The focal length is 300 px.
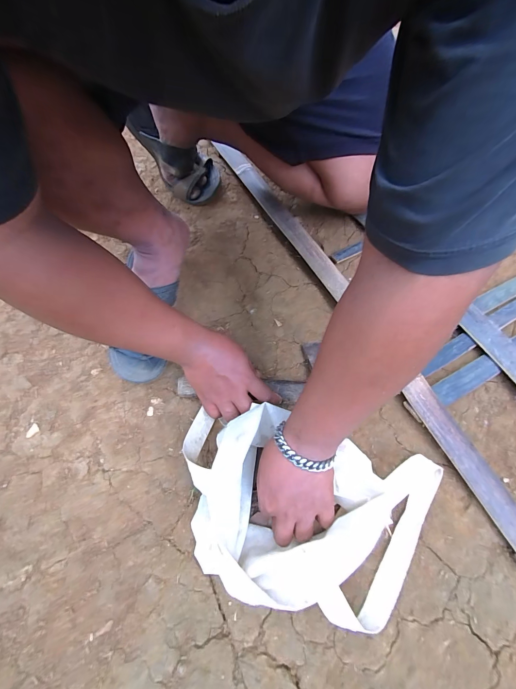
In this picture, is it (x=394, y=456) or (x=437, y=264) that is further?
(x=394, y=456)

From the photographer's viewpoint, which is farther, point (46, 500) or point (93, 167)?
point (46, 500)

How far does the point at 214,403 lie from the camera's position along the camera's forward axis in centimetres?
41.3

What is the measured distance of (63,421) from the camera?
0.465 metres

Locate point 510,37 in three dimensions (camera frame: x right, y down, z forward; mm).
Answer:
(105, -127, 126)

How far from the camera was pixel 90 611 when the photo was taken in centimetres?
36.9

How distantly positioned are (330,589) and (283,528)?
0.084 m

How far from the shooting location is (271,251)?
584 mm

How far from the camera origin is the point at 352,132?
0.423 m

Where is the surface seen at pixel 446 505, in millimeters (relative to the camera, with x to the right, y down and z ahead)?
(257, 220, 410)

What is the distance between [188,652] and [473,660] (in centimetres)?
33.1

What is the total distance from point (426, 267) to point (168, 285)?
0.405 m

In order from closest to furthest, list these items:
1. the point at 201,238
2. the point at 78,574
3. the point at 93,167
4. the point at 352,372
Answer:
the point at 352,372, the point at 93,167, the point at 78,574, the point at 201,238

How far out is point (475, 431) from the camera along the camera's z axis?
452mm

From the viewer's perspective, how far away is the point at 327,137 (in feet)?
1.438

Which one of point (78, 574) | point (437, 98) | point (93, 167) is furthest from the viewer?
point (78, 574)

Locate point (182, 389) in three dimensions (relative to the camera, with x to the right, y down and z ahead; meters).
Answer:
(-0.116, 0.068, 0.453)

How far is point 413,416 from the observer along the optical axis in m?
0.454

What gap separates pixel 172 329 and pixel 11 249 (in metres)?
0.163

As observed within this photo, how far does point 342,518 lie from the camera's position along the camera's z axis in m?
0.342

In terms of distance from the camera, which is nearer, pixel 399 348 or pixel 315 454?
pixel 399 348

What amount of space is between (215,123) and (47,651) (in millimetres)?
796

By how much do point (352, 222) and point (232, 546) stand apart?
1.920ft
